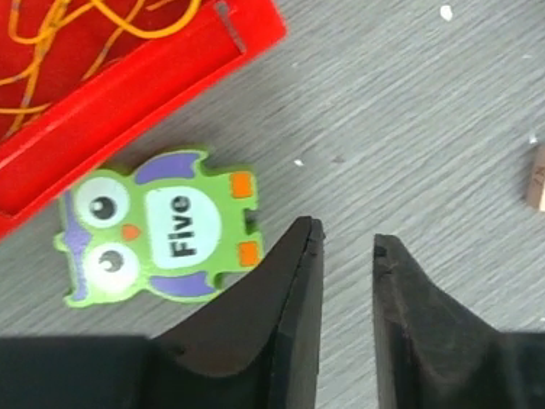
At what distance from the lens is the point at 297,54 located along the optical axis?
0.232 metres

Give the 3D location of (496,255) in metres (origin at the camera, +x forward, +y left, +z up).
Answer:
(0.251, -0.093, -0.021)

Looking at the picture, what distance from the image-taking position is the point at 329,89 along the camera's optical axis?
0.235 meters

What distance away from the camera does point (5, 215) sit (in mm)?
204

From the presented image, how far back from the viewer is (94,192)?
222 mm

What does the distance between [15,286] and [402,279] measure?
0.180 meters

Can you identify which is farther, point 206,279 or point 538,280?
point 538,280

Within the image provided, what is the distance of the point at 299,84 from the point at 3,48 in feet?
0.335

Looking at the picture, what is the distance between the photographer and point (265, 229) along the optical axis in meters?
0.246

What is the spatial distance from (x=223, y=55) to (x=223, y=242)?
0.066 m

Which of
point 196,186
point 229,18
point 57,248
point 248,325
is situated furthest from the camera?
point 57,248

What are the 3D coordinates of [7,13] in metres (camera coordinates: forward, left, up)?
(0.222, 0.089, 0.065)

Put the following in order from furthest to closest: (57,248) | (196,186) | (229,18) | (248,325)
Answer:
1. (57,248)
2. (196,186)
3. (229,18)
4. (248,325)

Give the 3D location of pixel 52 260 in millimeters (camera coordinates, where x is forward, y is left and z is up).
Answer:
(245, 79, -20)

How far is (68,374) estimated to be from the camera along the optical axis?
0.126 ft

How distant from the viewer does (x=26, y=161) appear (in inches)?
7.59

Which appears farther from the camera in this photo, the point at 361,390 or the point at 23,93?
the point at 361,390

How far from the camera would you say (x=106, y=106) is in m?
0.192

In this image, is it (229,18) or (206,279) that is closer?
(229,18)

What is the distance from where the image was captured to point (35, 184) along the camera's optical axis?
0.202 m

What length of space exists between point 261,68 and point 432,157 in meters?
0.075

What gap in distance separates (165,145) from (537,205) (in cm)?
14.5

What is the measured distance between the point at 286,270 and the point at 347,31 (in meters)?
0.142
